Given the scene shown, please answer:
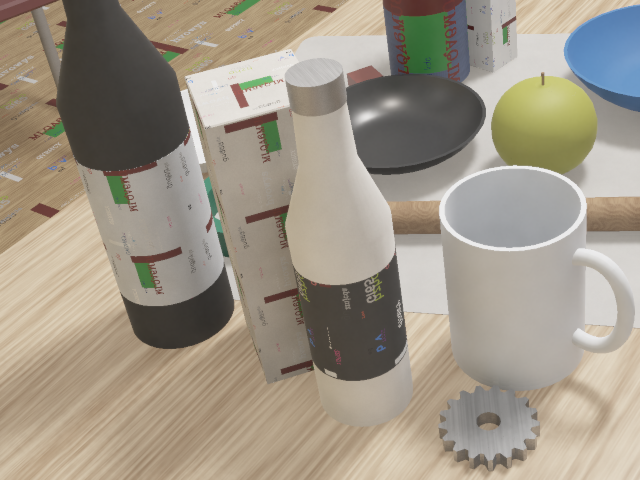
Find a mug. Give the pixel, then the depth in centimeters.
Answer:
(527,287), 59.1 centimeters

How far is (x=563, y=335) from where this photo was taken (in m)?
0.622

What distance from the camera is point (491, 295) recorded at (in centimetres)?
60.0

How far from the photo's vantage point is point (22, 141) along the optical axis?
2450 mm

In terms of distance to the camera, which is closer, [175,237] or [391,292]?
[391,292]

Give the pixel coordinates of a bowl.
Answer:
(412, 121)

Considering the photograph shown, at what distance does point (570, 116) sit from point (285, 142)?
28.4 centimetres

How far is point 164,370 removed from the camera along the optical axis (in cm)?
70.4

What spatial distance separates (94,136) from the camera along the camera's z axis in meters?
0.617

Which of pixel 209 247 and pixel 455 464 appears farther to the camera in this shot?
pixel 209 247

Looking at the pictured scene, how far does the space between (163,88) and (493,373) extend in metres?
0.267

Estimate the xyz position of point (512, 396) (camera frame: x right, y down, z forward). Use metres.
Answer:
(0.117, 0.095, 0.626)

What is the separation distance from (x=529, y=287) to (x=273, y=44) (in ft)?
7.084

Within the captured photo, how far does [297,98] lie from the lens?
51.8 centimetres

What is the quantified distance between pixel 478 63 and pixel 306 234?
471mm

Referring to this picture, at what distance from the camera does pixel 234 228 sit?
60.1 centimetres

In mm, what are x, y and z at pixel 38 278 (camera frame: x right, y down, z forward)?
(-221, 30, 810)

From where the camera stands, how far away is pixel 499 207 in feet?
2.157

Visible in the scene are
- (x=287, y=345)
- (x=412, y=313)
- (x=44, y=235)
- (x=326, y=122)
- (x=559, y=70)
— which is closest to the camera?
(x=326, y=122)
